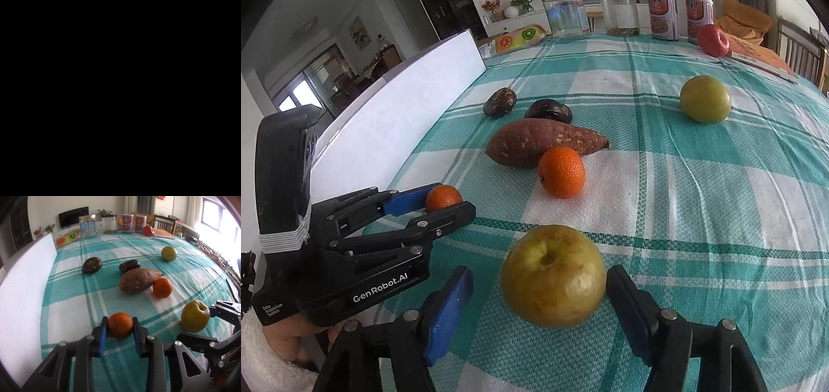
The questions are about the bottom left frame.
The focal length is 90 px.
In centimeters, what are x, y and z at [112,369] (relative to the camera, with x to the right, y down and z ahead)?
(-0.9, 8.7, 8.5)

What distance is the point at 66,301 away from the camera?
0.145m

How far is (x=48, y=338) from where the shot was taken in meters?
0.100

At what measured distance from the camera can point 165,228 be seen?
5.036 feet

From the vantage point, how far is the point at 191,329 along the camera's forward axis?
0.306 ft

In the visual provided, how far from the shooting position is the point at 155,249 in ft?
0.967

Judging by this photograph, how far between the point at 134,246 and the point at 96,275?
0.654ft

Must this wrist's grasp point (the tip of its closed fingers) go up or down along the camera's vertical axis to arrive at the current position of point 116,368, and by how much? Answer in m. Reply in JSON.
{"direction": "down", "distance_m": 0.051}

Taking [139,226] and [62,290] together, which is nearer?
[62,290]

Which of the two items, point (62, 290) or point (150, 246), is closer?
point (62, 290)

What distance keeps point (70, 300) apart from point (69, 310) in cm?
2.1

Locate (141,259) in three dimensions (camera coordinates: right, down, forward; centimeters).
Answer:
(6.1, -9.9, 23.5)

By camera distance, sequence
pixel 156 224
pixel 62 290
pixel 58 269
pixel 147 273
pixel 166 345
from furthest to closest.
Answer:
pixel 156 224 → pixel 58 269 → pixel 62 290 → pixel 147 273 → pixel 166 345

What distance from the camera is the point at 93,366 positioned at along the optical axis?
86 mm

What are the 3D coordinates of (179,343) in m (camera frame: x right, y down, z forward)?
(0.054, 0.043, 0.063)

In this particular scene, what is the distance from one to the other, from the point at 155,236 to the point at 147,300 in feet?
1.551

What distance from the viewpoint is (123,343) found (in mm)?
107

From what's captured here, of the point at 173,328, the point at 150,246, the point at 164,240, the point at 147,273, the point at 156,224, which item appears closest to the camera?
the point at 173,328

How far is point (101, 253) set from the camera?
0.853 ft

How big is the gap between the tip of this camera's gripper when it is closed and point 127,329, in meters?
0.033

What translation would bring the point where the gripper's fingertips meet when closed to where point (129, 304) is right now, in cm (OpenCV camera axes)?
(1.6, -2.1, 1.4)

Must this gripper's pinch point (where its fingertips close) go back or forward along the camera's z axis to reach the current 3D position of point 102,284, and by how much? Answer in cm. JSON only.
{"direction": "forward", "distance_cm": 4.1}

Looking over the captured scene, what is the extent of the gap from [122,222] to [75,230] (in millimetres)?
2160

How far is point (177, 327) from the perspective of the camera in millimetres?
116

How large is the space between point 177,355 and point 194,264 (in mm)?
373

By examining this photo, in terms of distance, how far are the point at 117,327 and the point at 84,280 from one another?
0.410 ft
